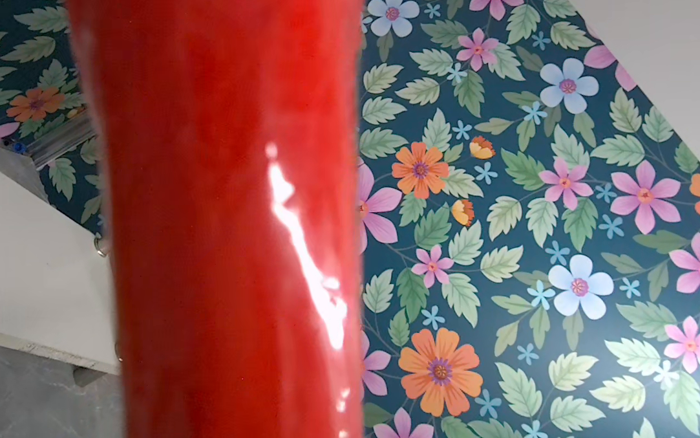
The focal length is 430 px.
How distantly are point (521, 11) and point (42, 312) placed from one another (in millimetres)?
836

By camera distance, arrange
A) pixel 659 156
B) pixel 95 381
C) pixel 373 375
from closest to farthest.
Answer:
pixel 95 381 → pixel 373 375 → pixel 659 156

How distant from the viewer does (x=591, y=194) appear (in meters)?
0.776

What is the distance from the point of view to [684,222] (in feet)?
2.570

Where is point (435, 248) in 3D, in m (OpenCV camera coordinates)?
(0.127, 0.041, 0.755)

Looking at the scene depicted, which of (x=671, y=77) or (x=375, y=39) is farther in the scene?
(x=671, y=77)

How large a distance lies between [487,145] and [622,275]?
26.0 cm

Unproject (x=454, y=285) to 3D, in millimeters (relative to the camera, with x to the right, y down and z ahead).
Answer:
(154, 94, 754)

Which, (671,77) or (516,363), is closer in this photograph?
(516,363)

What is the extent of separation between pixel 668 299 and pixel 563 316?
0.481ft

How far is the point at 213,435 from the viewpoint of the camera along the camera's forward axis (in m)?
0.054

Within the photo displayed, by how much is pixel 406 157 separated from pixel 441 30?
8.71 inches

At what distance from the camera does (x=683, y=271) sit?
0.779 metres

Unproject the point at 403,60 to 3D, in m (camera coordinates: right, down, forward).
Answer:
(0.087, -0.260, 0.770)

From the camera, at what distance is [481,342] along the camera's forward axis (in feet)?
2.467

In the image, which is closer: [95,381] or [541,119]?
[95,381]

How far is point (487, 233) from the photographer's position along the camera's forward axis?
0.762 metres

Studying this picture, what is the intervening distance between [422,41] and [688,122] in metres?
0.433

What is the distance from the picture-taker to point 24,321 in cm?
38.8

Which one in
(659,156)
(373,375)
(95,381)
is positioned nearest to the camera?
(95,381)

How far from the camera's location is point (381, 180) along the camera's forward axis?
75.5cm

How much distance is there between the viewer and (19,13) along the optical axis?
0.434 m

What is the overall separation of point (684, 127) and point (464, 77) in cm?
34.9
